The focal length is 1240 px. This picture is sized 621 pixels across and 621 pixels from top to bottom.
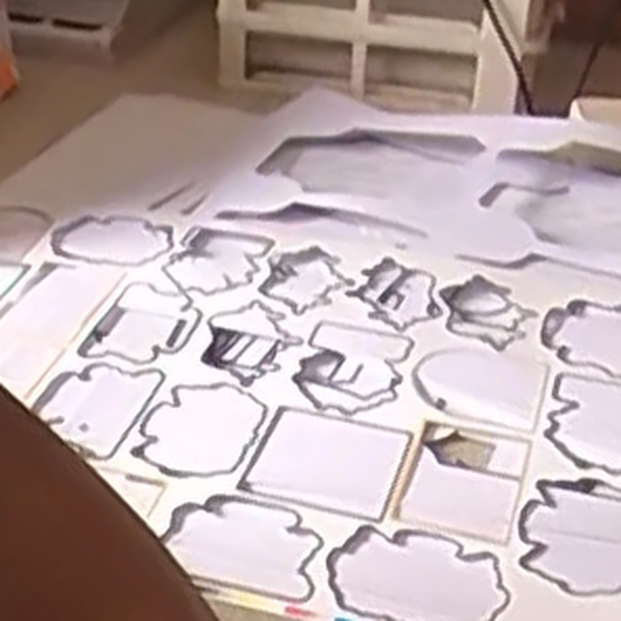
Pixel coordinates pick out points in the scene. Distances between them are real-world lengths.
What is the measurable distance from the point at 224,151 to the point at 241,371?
0.300 metres

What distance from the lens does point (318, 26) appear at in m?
1.009

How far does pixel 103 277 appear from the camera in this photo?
30.11 inches

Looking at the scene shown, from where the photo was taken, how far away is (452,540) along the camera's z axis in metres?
0.576

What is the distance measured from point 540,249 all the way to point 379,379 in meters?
0.172

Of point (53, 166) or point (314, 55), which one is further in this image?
point (314, 55)

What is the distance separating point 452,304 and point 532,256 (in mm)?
76

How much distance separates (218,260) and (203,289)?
37 millimetres

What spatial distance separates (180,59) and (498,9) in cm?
27.2

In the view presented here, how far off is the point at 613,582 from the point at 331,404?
17.9 cm

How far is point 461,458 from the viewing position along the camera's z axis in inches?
24.87

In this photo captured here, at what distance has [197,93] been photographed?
41.41 inches

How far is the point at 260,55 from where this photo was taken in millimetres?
1020

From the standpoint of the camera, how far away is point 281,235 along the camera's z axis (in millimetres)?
803

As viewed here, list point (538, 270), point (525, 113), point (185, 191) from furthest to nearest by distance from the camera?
point (525, 113), point (185, 191), point (538, 270)

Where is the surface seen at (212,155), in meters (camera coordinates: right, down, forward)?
(-0.073, -0.115, 0.931)

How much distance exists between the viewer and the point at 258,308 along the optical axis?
2.387ft

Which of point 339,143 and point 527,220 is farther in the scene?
point 339,143

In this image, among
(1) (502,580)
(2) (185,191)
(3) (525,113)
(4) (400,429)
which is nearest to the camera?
(1) (502,580)

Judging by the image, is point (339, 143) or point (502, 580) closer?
point (502, 580)

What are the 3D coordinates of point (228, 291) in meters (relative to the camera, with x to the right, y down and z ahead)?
(-0.049, -0.011, 0.746)

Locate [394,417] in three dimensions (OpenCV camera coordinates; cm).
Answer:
(4.4, 5.7, 65.7)

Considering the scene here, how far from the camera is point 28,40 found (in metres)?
1.074
